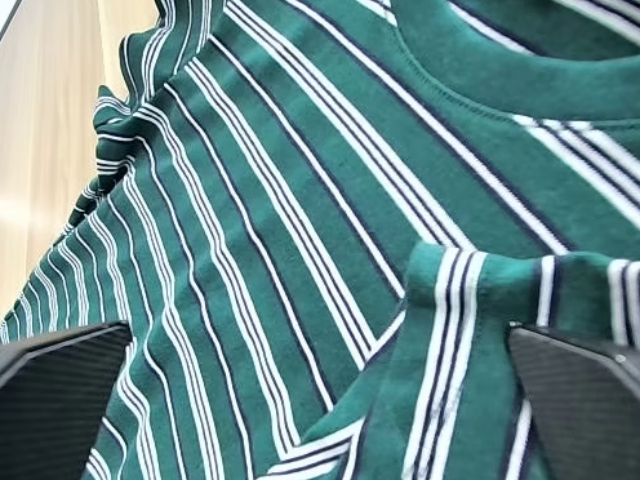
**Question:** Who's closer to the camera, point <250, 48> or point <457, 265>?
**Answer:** point <457, 265>

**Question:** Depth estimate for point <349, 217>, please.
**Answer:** approximately 13.8 cm

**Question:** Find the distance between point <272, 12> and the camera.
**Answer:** approximately 20.8 cm

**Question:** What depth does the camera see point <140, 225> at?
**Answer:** approximately 23.2 cm

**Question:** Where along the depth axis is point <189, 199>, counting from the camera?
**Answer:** approximately 21.0 cm

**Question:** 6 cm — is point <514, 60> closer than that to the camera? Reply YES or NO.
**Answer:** NO

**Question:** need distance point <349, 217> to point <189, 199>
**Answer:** approximately 10.8 cm

